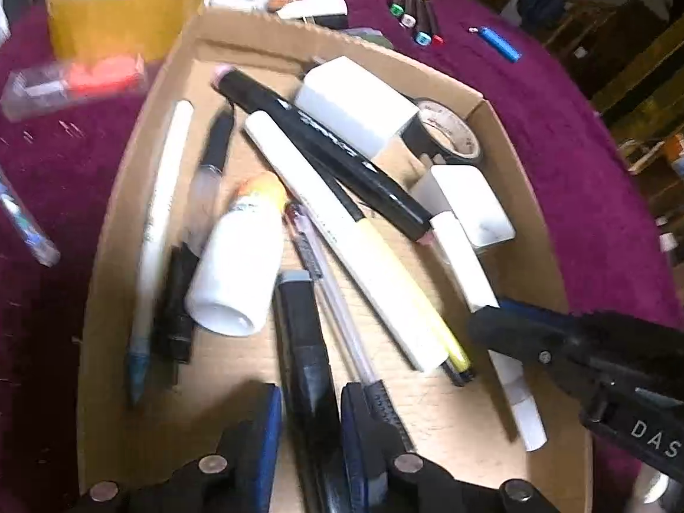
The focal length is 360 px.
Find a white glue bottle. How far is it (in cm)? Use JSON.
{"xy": [233, 281], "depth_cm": 11.5}
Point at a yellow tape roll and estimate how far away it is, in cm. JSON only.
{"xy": [141, 9], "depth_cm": 13.7}
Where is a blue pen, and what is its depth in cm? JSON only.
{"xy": [506, 49], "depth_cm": 38.8}
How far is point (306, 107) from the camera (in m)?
0.178
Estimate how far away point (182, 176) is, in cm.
15.0
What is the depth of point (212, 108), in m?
0.169
